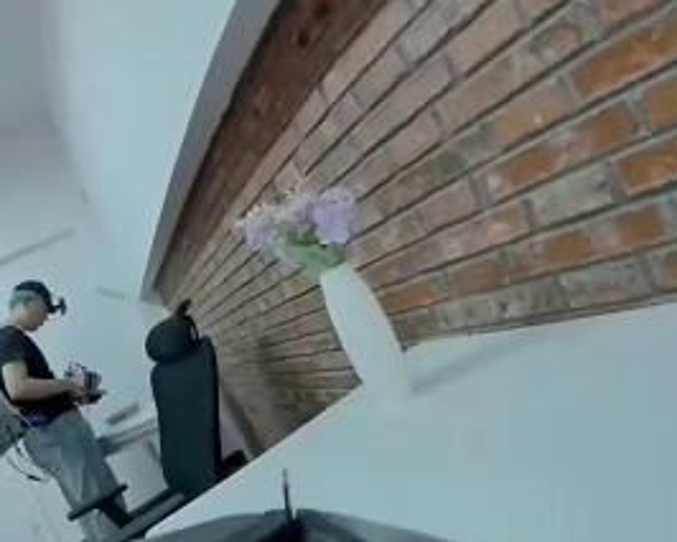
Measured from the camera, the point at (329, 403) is 121 cm away.
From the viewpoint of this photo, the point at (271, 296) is 124 cm away.
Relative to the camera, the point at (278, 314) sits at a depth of 125 cm.
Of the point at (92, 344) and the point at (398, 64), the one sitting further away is the point at (92, 344).
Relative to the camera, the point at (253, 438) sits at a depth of 219 cm.
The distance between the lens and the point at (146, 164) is 124 cm.
